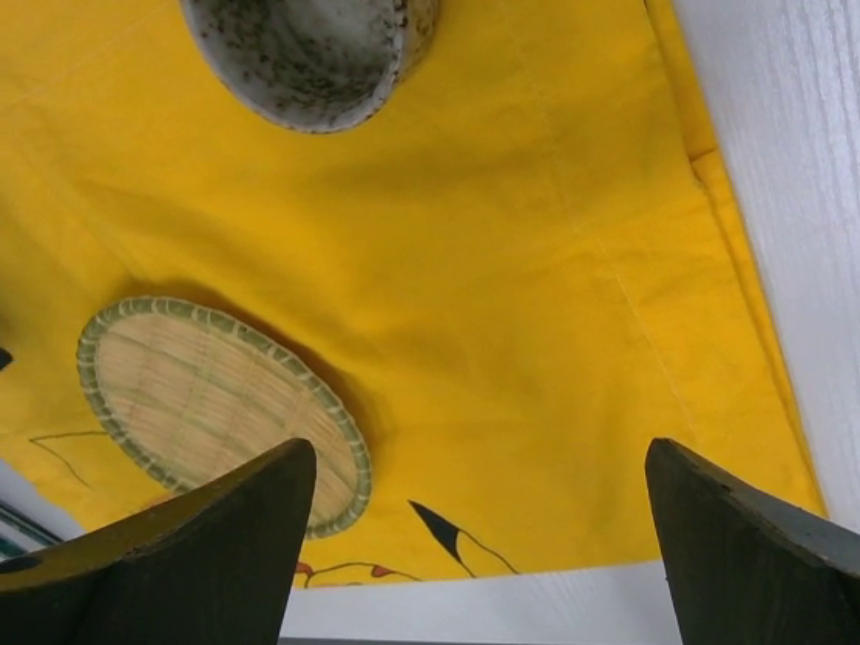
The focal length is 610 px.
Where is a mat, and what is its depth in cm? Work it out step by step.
Position in the image: (215, 406)
Edge pixels: (80, 342), (370, 487)
Span in the image = sqrt((370 - 80)**2 + (487 - 342)**2) = 324 px
True span ~ 17.5 cm
Distance from the camera = focal length * true span / span in the image = 610 * 17.5 / 324 = 32.9 cm
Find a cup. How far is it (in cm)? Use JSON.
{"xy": [311, 53], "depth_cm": 21.0}
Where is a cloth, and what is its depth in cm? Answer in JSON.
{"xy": [539, 267], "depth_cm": 24.2}
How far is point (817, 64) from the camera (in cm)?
17.9
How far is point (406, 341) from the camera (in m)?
0.284
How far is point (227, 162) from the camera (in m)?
0.251
